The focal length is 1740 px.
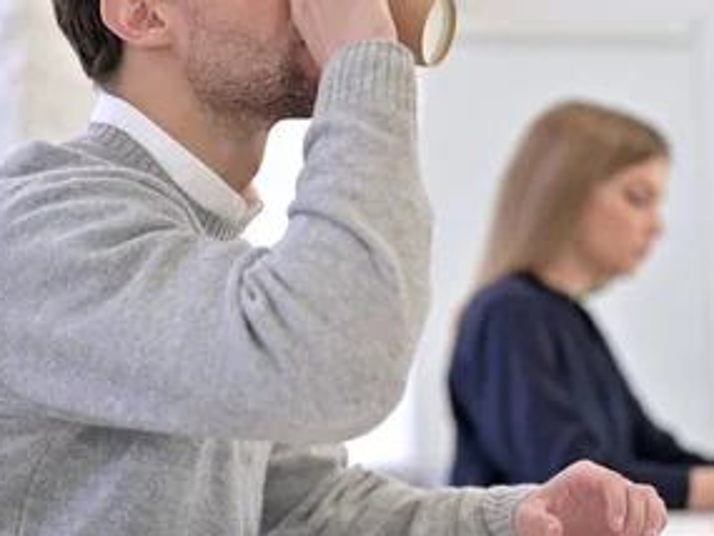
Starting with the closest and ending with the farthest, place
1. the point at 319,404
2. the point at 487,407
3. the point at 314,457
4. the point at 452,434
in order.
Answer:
1. the point at 319,404
2. the point at 314,457
3. the point at 487,407
4. the point at 452,434

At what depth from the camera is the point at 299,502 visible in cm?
171

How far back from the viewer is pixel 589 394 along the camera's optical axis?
2.96 m

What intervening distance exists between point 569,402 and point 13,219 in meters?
1.67

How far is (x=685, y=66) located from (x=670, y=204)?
35 centimetres

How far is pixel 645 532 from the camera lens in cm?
152

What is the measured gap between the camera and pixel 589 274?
3.17 metres

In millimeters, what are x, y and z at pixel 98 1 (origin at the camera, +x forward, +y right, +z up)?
(1579, -232, 240)

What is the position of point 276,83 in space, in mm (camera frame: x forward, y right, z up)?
(1510, -69, 159)

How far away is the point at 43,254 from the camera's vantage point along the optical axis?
1.26 meters

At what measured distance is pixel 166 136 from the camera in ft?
4.95

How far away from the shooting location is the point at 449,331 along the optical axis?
13.6 ft

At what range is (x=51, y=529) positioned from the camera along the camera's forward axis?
136 cm

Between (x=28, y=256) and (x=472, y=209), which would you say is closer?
(x=28, y=256)

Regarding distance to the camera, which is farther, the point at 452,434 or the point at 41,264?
the point at 452,434

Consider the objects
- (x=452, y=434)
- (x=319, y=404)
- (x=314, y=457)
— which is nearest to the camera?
(x=319, y=404)

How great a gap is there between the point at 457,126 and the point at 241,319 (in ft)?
10.2

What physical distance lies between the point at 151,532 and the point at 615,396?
181cm

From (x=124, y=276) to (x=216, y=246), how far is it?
74mm

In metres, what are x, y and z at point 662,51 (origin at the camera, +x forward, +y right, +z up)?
(4.36, 0.77, 0.54)

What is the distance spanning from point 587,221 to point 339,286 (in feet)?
6.54

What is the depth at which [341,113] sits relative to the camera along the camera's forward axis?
1.29m
